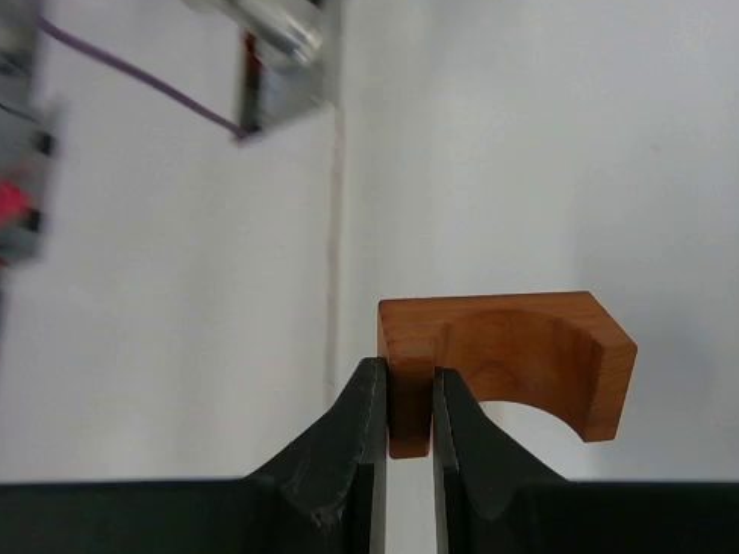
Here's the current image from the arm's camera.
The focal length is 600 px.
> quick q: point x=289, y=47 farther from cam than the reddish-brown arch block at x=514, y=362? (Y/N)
Y
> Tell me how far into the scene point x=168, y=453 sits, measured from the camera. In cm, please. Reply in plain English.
It's roughly 52.1 cm from the lens.
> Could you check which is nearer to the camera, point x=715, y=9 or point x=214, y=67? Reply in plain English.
Pretty sure it's point x=715, y=9.
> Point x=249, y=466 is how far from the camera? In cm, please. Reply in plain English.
Somewhere near 45.5 cm.
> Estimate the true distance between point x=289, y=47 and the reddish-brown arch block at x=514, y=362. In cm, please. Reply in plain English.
Somewhere around 43.4 cm.
